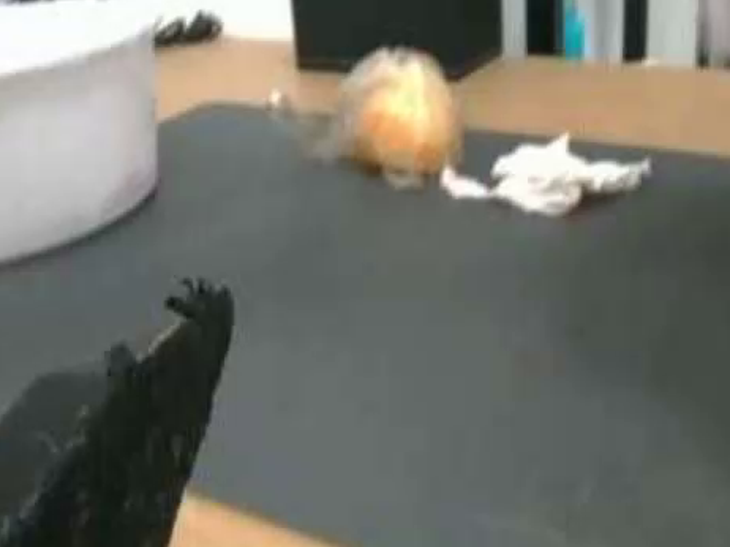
**Question:** What distance is point column 203, row 182 from the camera at?
**Answer:** 61.9 cm

**Question:** If you measured from the camera, would point column 563, row 27 or point column 714, row 421 be closer?
**Answer:** Point column 714, row 421

**Question:** Distance between point column 346, row 462 and point column 471, row 495 please
**Answer:** 5.6 cm

**Question:** Is point column 471, row 495 or point column 206, row 192 the nearer one?
**Answer:** Point column 471, row 495

**Question:** From the camera, how far is point column 346, row 462?
**Answer:** 32.2 cm

**Question:** How far is point column 165, row 369 from where the picture was taken?
**Answer:** 11.3 cm

